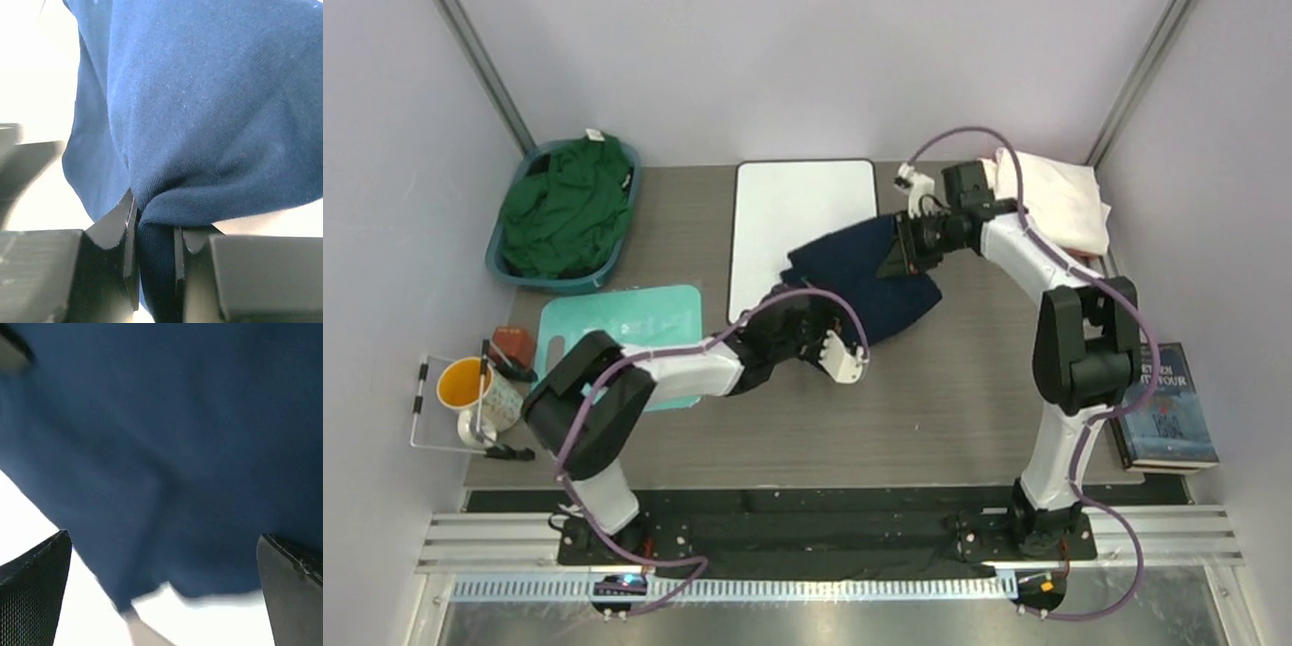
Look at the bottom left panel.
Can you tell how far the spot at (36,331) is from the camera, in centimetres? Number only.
15.7
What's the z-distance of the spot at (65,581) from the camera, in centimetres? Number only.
14.1
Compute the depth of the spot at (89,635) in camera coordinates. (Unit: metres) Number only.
0.557
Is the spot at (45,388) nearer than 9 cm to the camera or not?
no
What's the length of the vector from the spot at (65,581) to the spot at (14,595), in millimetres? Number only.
48
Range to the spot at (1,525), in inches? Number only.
19.8
